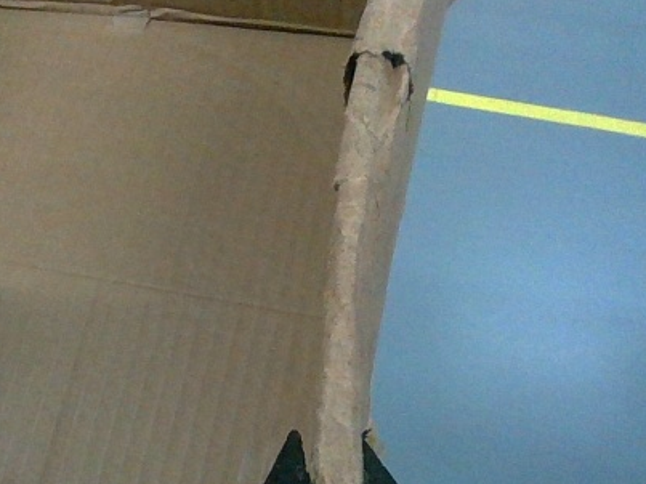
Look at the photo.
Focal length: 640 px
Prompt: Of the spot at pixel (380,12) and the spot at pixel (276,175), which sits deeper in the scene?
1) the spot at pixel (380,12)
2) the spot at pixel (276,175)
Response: 2

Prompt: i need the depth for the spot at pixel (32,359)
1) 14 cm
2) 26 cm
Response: 2

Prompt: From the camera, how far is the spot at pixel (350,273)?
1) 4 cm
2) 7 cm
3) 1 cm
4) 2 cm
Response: 2

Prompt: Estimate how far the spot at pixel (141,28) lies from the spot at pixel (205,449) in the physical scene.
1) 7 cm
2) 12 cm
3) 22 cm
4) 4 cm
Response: 3

